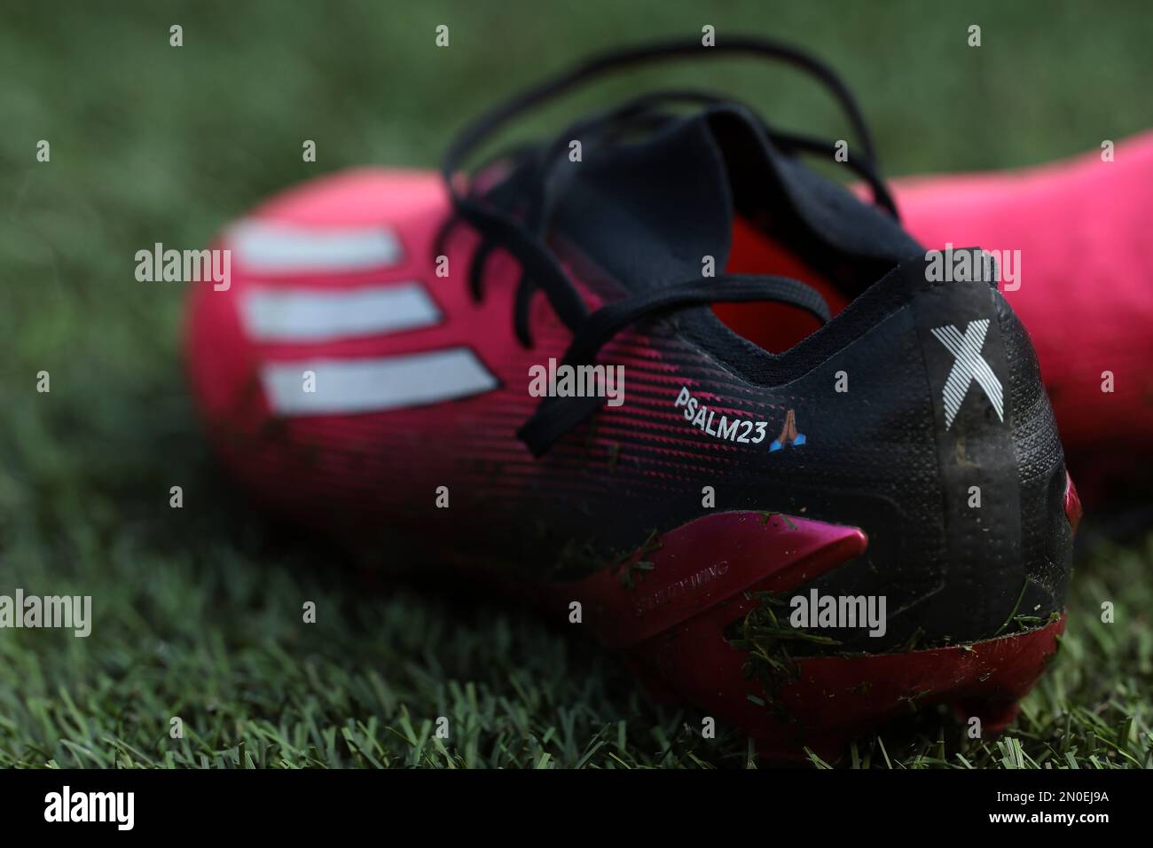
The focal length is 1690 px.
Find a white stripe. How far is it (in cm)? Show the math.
Position in the image: (373, 382)
Endpoints: (265, 391), (491, 375)
Apparent size = √((491 - 265)² + (391 - 375)²) = 227 px
Real size ≈ 6.1 cm
Depth = focal length × real size / apparent size = 1690 × 6.1 / 227 = 45.4 cm
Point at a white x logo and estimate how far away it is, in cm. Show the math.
Position in the image: (968, 368)
Endpoints: (952, 425), (968, 323)
Apparent size = √((968 - 952)² + (425 - 323)²) = 103 px
Real size ≈ 2.1 cm
Depth = focal length × real size / apparent size = 1690 × 2.1 / 103 = 34.5 cm
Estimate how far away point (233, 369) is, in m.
0.487
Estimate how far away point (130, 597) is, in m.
0.473
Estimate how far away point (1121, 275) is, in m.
0.443
